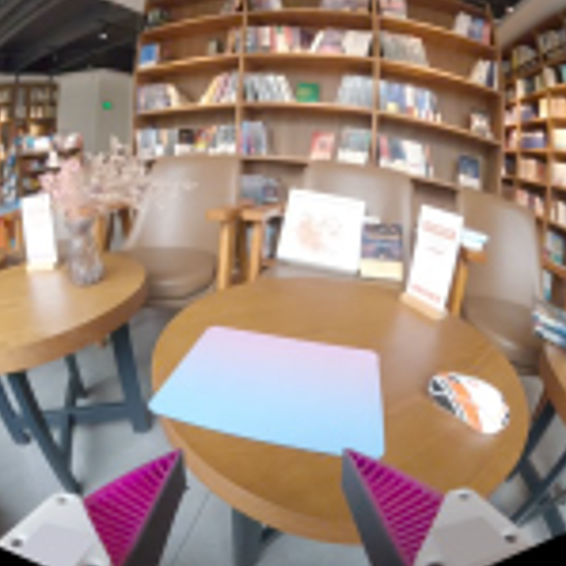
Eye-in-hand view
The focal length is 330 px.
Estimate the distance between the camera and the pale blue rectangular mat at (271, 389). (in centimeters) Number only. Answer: 39.0
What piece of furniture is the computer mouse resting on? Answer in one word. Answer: Table
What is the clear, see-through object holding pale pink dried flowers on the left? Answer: It is a glass vase.
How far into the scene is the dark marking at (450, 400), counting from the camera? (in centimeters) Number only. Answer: 36.2
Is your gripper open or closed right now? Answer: My gripper is open, with a wide gap between its two fingers.
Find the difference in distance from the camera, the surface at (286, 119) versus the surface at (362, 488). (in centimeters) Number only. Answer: 205.8
